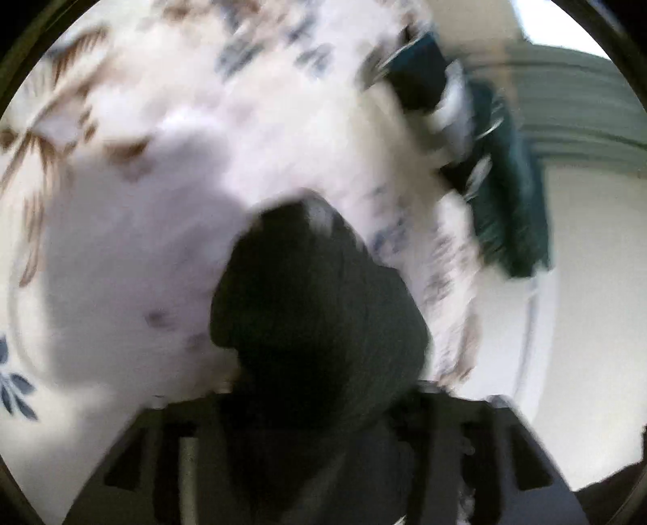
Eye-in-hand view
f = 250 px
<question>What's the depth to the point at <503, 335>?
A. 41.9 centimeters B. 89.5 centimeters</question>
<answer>B. 89.5 centimeters</answer>
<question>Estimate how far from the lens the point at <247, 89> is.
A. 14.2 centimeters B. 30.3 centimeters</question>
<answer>A. 14.2 centimeters</answer>
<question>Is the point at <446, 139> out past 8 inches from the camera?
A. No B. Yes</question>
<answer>B. Yes</answer>
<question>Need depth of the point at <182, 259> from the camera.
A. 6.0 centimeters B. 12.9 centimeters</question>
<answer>B. 12.9 centimeters</answer>
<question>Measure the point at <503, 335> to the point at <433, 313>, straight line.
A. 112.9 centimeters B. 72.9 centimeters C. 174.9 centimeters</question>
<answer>B. 72.9 centimeters</answer>
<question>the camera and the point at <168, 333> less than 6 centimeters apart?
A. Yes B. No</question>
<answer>B. No</answer>
